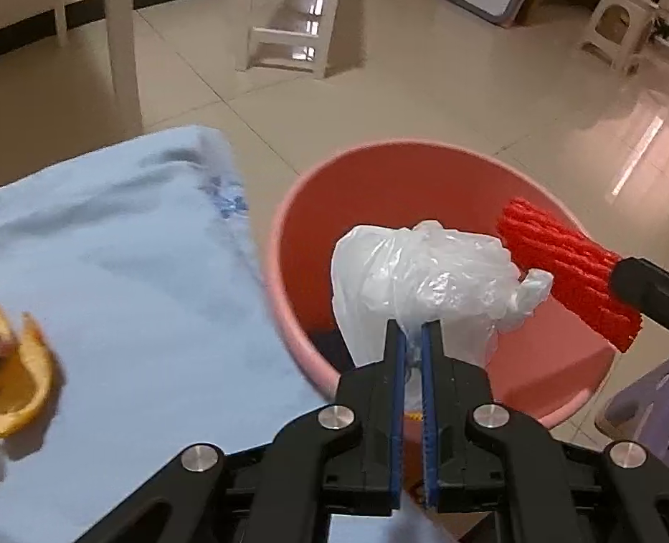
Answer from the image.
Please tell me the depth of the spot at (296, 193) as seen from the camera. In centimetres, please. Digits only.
26.3
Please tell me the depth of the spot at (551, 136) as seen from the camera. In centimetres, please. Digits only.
135.3
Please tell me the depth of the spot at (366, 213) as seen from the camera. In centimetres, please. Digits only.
32.6
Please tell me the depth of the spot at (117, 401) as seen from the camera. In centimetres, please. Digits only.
20.6
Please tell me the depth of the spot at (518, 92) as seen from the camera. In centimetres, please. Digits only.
149.7
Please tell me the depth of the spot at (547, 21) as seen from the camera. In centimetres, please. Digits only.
218.3
